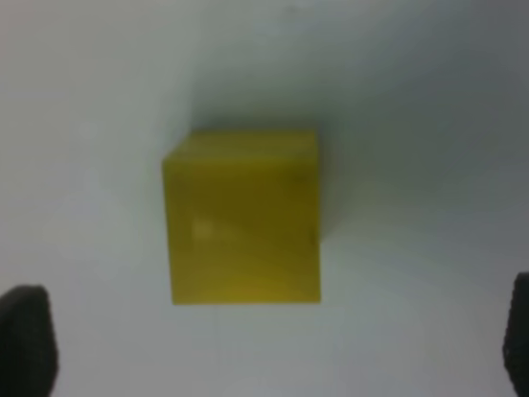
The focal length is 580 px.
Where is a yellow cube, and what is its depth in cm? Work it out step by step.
Location: (244, 219)
Endpoints: (167, 218), (319, 215)
Span in the image = √((319 − 167)² + (218 − 215)²) = 152 px
True span ≈ 3.8 cm
Depth = focal length × true span ÷ span in the image = 580 × 3.8 ÷ 152 = 14.5 cm
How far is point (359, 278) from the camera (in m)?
0.175
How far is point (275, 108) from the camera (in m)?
0.169
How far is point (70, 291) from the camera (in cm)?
18.3
